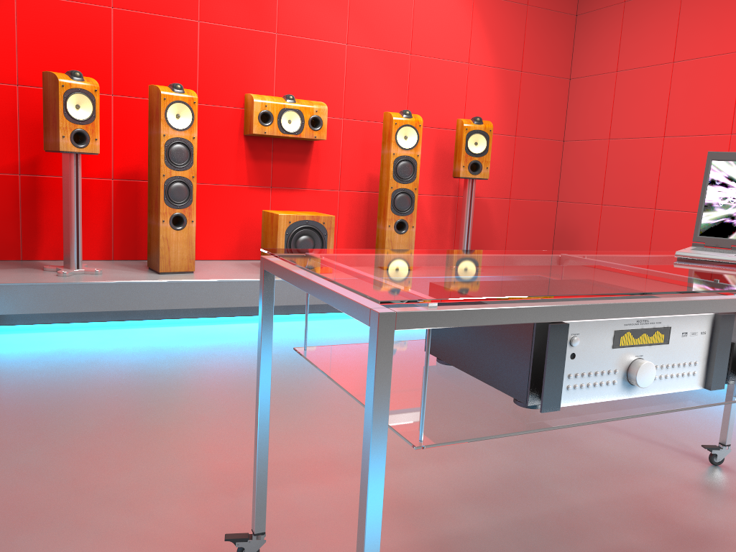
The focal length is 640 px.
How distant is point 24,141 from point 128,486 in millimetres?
2729

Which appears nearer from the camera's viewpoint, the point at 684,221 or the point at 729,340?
the point at 729,340

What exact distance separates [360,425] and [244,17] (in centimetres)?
296

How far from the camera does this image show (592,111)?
5020 millimetres

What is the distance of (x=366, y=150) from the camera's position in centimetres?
457

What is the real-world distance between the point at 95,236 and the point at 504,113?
3.15m

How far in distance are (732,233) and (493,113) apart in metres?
3.44

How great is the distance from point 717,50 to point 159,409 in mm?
3957

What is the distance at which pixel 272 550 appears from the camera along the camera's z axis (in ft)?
4.73

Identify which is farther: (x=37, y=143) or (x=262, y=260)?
(x=37, y=143)

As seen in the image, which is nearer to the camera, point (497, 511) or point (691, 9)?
point (497, 511)

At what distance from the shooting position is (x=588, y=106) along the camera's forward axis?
16.6ft

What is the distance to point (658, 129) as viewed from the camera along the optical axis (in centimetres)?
447

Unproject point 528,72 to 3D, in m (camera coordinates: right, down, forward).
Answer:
(1.28, -1.61, 5.06)

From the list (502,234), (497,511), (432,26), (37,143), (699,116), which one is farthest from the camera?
(502,234)

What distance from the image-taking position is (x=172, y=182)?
3515 mm

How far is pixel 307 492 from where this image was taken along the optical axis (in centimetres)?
171

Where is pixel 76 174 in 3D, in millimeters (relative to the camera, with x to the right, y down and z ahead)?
(-1540, -537, 3368)

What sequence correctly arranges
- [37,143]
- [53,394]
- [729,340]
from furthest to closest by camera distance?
1. [37,143]
2. [53,394]
3. [729,340]

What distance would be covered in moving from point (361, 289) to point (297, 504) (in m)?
0.97

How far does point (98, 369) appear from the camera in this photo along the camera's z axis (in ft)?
8.64

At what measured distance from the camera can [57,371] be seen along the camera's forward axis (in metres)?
2.59

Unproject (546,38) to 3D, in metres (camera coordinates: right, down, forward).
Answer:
(1.42, -1.89, 5.08)
